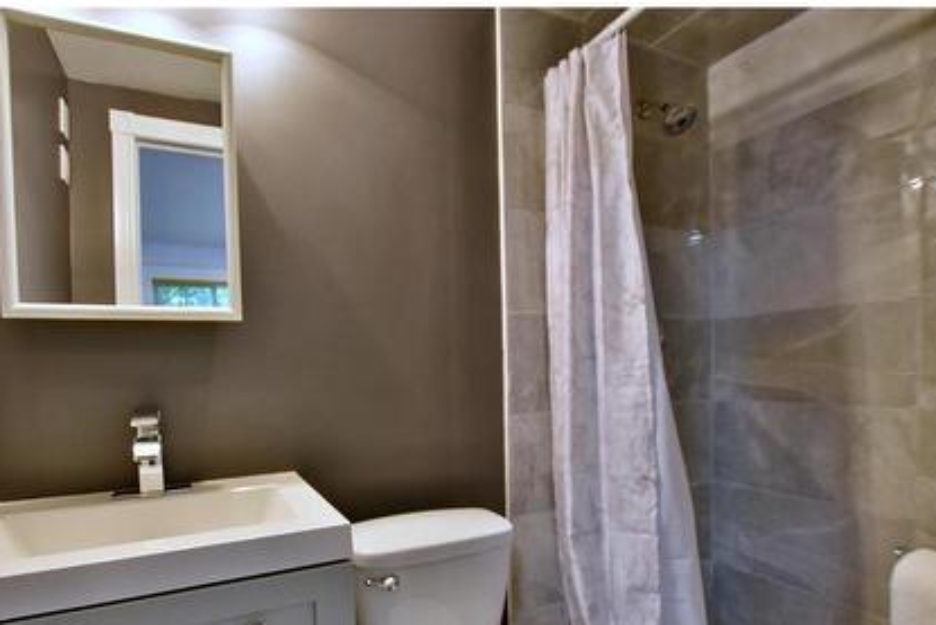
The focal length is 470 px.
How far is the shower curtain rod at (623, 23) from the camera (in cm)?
115.4
